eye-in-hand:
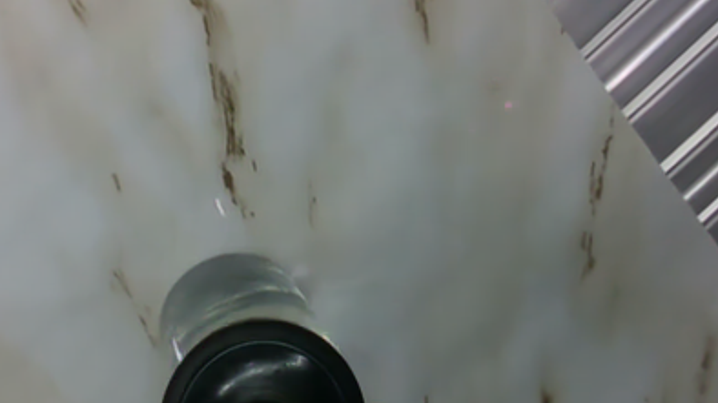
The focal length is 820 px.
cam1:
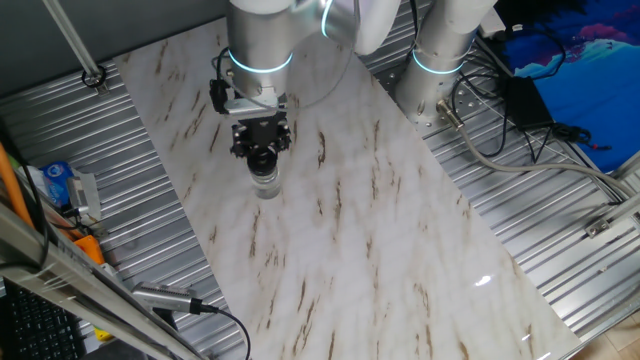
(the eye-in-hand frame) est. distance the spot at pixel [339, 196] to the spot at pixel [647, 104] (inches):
6.1
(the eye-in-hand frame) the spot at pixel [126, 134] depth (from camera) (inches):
12.7
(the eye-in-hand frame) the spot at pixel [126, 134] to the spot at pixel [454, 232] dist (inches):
6.2
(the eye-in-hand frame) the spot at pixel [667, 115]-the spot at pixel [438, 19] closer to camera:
spot at pixel [438, 19]
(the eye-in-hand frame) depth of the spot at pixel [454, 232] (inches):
15.3
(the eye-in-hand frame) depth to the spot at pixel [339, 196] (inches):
14.3
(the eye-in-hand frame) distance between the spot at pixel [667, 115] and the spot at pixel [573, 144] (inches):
2.0
